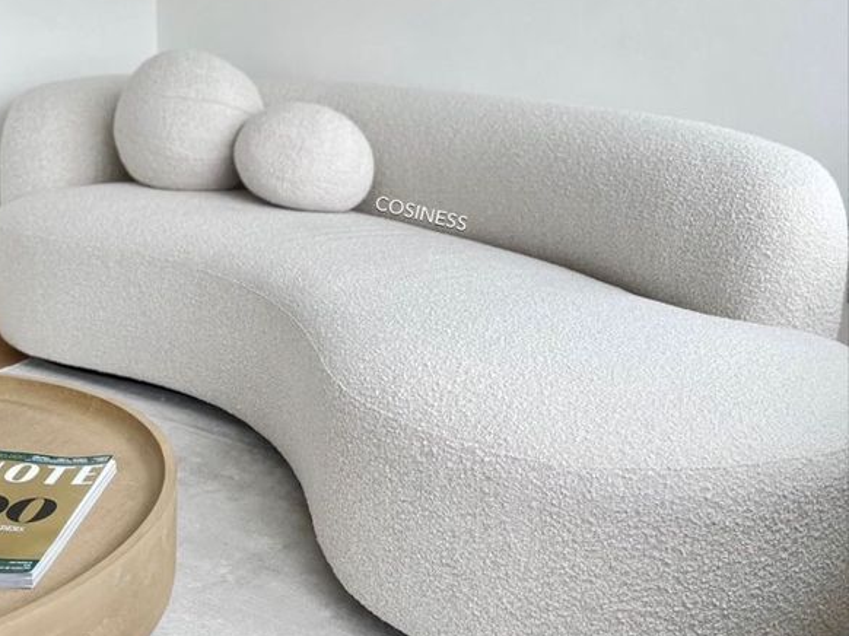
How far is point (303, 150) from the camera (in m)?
2.645
